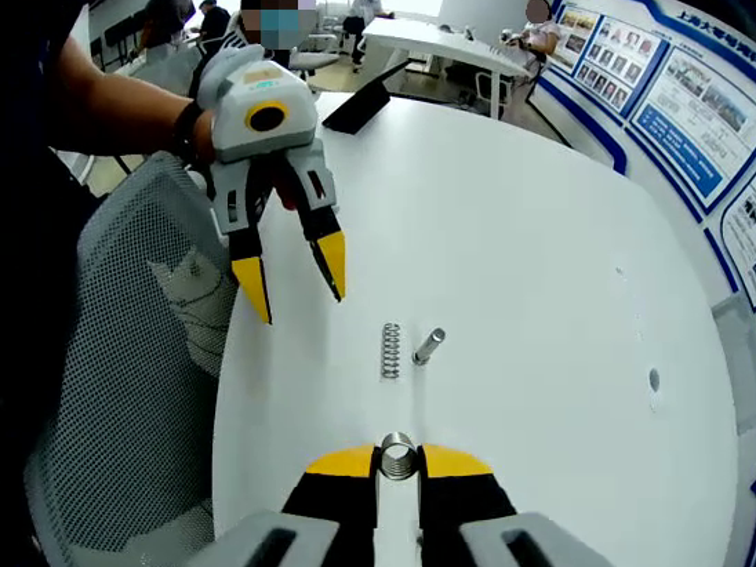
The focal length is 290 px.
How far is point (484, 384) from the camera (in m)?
0.278
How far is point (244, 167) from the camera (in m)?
0.174
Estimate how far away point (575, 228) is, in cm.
44.7
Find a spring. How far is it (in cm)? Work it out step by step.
Location: (389, 330)
Edge pixels: (390, 323), (390, 378)
Size in the image = 378 - 323 = 55 px
Physical size ≈ 5.3 cm
Distance from the camera = focal length * physical size / size in the image = 290 * 5.3 / 55 = 27.9 cm
